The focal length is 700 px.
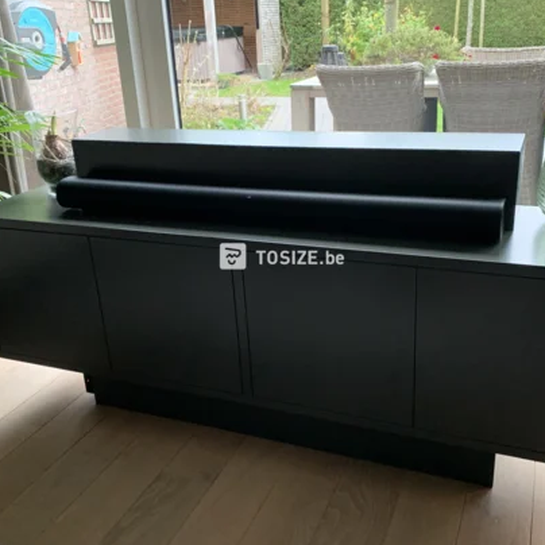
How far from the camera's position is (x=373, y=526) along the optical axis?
1.65m

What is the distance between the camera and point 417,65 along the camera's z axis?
7.57ft

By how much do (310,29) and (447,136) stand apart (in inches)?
33.1

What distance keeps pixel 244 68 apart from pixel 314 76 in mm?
270

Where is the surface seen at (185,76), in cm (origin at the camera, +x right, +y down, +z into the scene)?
(-34, -76, 270)

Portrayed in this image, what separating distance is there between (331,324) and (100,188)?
743 mm

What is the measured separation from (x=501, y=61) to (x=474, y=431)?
1.19 m

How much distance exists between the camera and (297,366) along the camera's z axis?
176cm

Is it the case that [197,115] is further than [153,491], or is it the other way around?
[197,115]

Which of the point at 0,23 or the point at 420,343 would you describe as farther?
the point at 0,23

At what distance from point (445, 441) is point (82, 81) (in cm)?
207

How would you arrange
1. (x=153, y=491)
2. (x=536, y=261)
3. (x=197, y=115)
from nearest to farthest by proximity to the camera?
(x=536, y=261) → (x=153, y=491) → (x=197, y=115)

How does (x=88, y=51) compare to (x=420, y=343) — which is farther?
(x=88, y=51)

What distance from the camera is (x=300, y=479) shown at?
1.83 m

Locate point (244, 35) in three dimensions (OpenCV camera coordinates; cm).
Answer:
(-10, -86, 253)

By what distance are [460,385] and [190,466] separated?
781mm

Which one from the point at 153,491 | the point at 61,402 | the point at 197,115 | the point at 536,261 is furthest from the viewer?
the point at 197,115

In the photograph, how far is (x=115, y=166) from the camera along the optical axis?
78.6 inches

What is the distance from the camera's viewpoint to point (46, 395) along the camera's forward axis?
2295mm

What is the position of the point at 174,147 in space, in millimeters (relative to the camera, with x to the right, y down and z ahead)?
(-267, -341, 1909)

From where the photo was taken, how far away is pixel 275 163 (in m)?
1.81

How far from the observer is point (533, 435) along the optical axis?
1560 millimetres

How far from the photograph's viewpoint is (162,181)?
76.9 inches
